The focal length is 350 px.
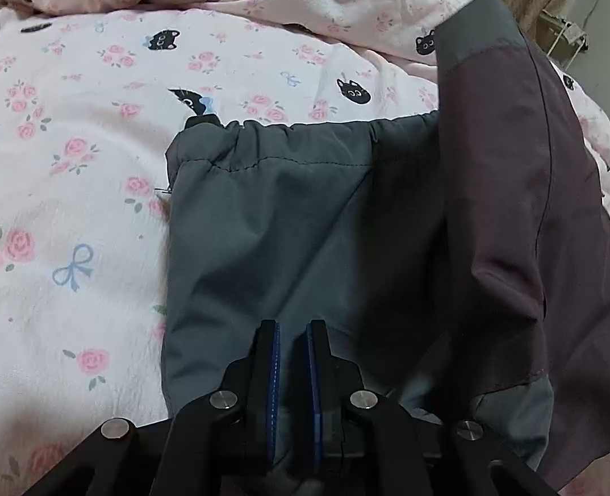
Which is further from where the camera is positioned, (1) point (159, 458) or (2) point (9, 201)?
(2) point (9, 201)

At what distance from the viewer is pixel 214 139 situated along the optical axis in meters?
0.13

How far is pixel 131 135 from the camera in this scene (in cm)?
14.7

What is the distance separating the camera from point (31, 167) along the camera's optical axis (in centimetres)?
11.7

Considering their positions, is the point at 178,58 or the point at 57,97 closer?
the point at 57,97

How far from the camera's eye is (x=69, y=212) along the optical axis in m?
0.11

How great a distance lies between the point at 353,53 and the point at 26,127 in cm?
27.4

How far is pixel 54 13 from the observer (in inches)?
8.79

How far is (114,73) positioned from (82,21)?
4.36 inches

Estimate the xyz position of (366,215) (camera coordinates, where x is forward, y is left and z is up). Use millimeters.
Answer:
(133, -24, 12)

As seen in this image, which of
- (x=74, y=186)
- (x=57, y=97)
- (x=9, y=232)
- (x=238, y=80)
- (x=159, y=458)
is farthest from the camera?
(x=238, y=80)

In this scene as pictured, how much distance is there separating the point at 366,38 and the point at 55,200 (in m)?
0.30

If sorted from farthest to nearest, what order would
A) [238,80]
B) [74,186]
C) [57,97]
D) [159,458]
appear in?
[238,80], [57,97], [74,186], [159,458]

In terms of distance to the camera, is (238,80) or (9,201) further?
(238,80)

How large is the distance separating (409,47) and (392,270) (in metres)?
0.29

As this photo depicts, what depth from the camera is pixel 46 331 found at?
82 mm

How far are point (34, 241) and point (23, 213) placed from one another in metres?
0.02

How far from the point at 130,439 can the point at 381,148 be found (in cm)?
13.8

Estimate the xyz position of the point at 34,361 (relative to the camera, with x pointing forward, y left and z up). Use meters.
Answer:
(0.074, 0.077, -0.033)

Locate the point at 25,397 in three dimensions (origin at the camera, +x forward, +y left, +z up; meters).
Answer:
(0.066, 0.075, -0.041)

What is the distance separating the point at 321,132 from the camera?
144mm

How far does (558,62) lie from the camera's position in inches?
56.18

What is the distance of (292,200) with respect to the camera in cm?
12.4
